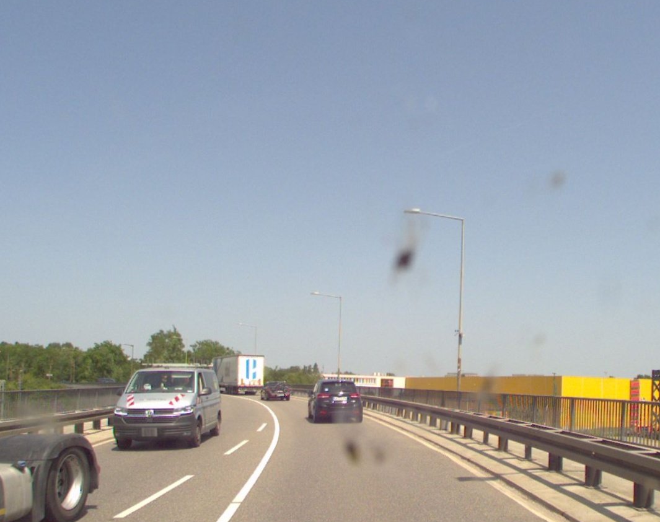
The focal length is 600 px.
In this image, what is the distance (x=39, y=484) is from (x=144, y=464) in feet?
18.2

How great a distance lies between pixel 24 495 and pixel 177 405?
8.62m

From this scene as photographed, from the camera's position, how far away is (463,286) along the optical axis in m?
26.2

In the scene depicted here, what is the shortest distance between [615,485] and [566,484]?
579 mm

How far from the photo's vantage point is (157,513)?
6543mm

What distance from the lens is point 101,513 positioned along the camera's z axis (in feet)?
22.0

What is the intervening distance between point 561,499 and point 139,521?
469cm

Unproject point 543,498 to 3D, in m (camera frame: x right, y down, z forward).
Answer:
(2.57, 2.75, 6.66)

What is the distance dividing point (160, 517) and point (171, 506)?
0.70 metres

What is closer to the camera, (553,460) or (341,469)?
(553,460)

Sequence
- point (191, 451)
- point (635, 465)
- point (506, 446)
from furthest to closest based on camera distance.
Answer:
point (191, 451) > point (506, 446) > point (635, 465)

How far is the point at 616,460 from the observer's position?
5.99m

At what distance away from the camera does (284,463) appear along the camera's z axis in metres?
10.4

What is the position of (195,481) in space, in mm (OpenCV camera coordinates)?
(-1973, 3208, 8640)

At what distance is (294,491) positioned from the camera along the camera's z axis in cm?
766

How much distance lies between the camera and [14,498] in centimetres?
530

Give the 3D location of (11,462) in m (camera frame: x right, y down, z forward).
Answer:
(-2.92, 1.83, 5.50)

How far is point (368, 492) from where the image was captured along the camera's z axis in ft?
24.3

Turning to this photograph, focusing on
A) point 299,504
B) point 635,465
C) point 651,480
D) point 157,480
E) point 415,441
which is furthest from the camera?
point 415,441

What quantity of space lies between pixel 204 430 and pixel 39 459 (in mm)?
8939

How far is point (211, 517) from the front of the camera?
6.11m

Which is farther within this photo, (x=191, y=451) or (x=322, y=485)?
(x=191, y=451)

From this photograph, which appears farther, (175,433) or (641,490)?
(175,433)
